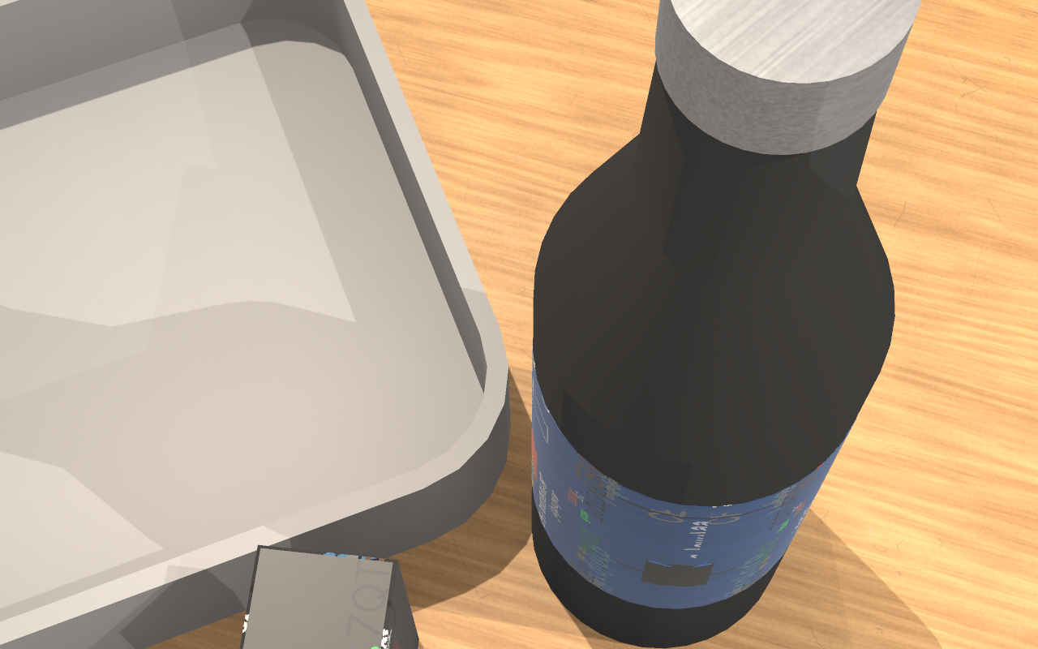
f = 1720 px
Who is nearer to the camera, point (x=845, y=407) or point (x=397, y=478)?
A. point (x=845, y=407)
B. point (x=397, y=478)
A. point (x=845, y=407)
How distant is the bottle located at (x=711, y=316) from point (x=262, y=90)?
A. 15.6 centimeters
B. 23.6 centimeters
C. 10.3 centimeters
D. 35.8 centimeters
B. 23.6 centimeters
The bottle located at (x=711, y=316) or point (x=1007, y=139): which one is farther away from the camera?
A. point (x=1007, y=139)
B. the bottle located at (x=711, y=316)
A. point (x=1007, y=139)
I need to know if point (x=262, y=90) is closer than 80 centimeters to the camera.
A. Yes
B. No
A. Yes
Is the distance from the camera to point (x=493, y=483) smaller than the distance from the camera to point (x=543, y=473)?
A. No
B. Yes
A. No
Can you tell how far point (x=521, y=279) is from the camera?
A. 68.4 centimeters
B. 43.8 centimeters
B. 43.8 centimeters
